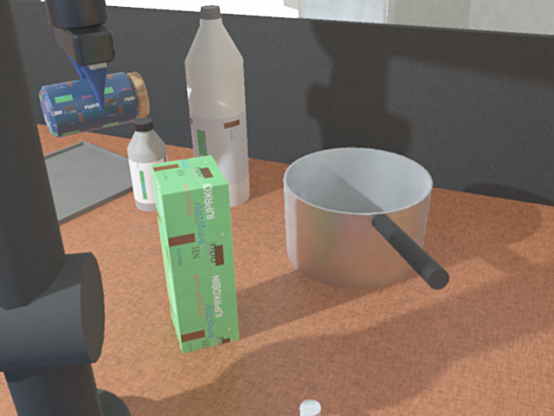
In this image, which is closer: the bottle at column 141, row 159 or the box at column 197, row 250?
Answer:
the box
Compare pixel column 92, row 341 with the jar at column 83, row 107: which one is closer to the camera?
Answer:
pixel column 92, row 341
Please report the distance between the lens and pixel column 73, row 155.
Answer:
approximately 1167 mm
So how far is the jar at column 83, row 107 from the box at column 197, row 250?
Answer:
approximately 274 mm
